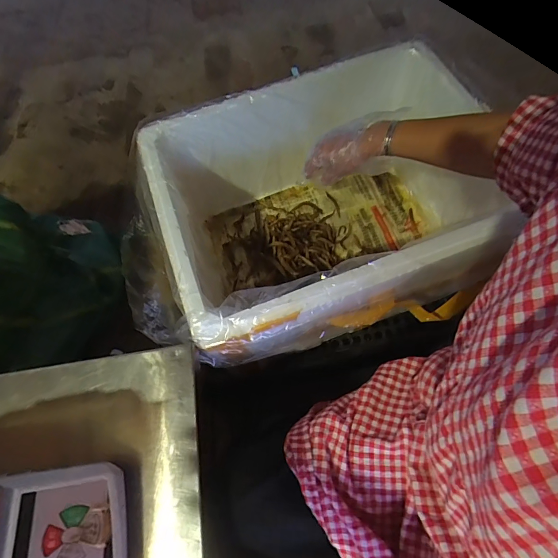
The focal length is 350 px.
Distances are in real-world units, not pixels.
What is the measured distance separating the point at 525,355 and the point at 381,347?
62.7cm

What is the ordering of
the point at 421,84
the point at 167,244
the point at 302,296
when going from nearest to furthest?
the point at 302,296, the point at 167,244, the point at 421,84

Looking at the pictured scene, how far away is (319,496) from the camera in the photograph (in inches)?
16.70

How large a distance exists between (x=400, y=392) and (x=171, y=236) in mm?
418

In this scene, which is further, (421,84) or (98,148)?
(98,148)

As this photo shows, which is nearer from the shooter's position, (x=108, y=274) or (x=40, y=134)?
(x=108, y=274)

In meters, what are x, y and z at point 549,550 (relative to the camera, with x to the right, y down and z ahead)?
(0.135, 0.136, 0.175)

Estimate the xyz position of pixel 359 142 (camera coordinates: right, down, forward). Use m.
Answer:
(0.118, -0.198, 0.509)

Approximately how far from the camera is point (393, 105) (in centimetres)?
80.3

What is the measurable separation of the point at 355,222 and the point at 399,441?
558 millimetres

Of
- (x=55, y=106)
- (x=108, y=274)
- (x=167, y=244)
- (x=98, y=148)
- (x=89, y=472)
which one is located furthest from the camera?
(x=55, y=106)

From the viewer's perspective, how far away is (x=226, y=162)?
0.765 metres

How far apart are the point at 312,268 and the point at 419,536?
51.1cm

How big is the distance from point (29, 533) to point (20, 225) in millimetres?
734

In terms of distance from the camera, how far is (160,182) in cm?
59.1

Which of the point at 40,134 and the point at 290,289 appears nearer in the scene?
the point at 290,289

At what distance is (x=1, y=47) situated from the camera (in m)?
1.620

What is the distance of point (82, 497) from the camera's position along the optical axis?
1.200 ft

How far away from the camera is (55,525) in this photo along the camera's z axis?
34.6cm

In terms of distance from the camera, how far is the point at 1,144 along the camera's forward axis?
1469 mm

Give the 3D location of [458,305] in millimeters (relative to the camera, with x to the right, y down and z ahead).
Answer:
(311, 46, 609)

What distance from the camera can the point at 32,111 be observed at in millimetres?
1456

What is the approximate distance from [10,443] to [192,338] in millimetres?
249
